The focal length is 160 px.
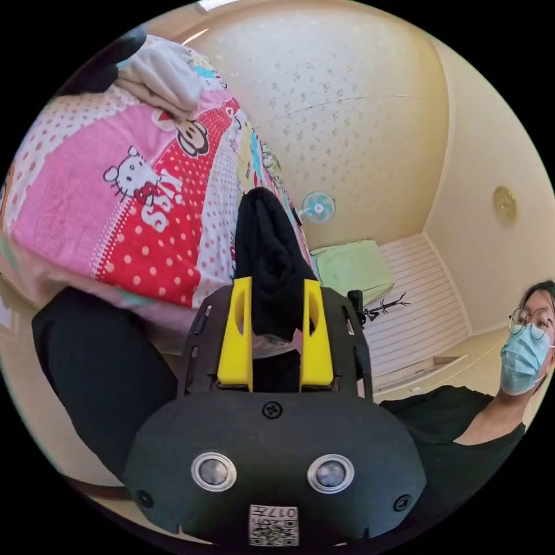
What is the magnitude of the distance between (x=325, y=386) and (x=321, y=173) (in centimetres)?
183.6

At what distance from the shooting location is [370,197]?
167.8 cm

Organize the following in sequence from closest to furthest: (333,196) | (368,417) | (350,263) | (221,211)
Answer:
(368,417) → (221,211) → (333,196) → (350,263)

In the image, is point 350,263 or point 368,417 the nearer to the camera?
point 368,417

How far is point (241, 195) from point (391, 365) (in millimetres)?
2641

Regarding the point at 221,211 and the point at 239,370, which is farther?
the point at 221,211

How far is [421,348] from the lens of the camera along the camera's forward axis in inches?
67.84

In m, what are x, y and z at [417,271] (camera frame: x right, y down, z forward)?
(2.214, -0.202, 2.093)

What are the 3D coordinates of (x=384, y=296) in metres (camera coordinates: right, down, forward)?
(1.584, 0.197, 2.199)

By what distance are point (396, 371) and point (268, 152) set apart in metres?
2.969

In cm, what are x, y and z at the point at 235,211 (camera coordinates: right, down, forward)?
(-10.6, -17.1, 35.7)

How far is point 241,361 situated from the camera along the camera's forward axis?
0.068 m

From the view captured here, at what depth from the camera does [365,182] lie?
1.508 metres

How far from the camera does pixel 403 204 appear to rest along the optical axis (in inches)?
68.70

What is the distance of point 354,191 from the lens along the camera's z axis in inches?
63.64

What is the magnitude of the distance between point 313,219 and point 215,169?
145.7cm

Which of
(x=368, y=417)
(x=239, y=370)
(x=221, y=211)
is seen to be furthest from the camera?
(x=221, y=211)

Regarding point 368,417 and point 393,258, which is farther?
point 393,258

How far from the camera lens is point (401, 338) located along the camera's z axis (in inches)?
75.37

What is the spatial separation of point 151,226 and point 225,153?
40.3 cm

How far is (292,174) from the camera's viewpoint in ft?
4.637

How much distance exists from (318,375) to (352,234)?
256.6 cm

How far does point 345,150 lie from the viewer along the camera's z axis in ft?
3.905
